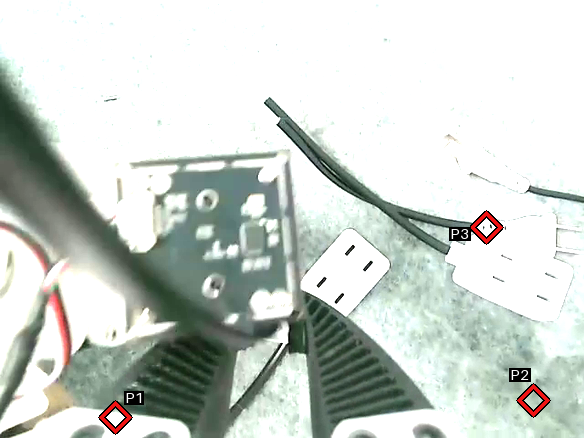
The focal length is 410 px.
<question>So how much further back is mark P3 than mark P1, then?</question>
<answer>152 mm</answer>
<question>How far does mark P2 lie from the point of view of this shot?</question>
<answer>214 mm</answer>
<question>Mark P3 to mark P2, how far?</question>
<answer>92 mm</answer>
